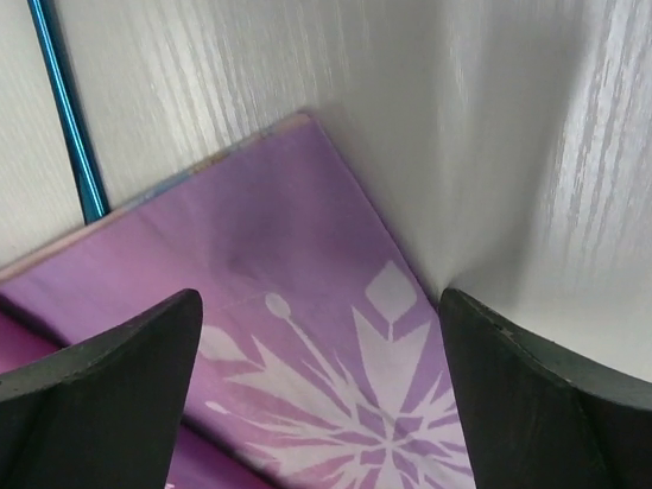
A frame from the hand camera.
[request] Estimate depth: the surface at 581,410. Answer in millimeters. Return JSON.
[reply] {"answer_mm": 69}
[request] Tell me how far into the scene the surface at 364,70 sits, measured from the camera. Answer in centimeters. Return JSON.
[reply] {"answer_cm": 11}
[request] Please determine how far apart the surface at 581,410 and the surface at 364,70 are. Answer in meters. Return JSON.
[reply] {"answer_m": 0.09}
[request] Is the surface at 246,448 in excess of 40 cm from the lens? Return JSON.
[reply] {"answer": false}
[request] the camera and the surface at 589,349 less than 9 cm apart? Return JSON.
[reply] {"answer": false}
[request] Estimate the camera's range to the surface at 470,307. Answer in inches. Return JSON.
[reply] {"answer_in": 5}
